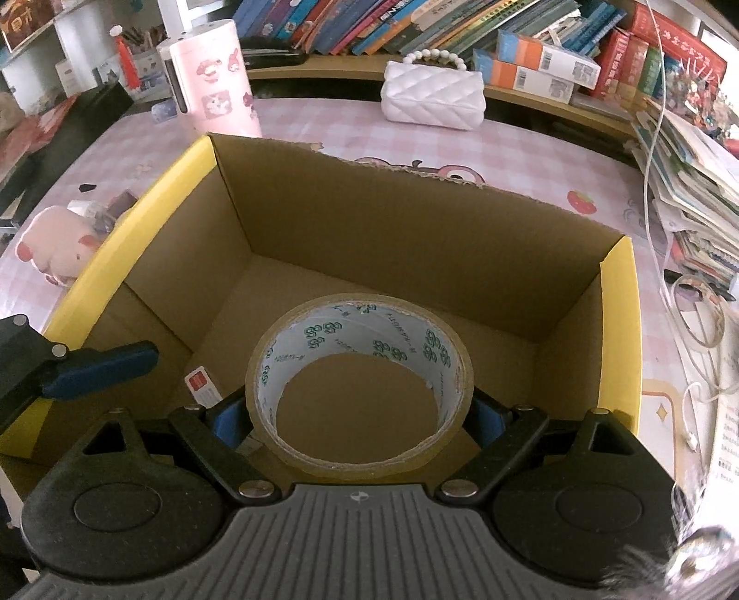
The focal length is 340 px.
<question>What distance is the point at (x=255, y=311) from the camera at?</question>
<answer>25.0 cm.</answer>
<question>Out of the point at (x=349, y=99) and the point at (x=239, y=84), which one is the farther away?</question>
<answer>The point at (x=349, y=99).</answer>
<question>nearer the camera? the point at (x=445, y=195) or the point at (x=166, y=141)</question>
<answer>The point at (x=445, y=195).</answer>
<question>Figure out whether the point at (x=311, y=84) or the point at (x=504, y=383) is nearer the camera.</question>
<answer>The point at (x=504, y=383).</answer>
<question>Based on this photo, what's the distance between the point at (x=239, y=84) and the point at (x=311, y=84)?</question>
<answer>20.8 cm.</answer>
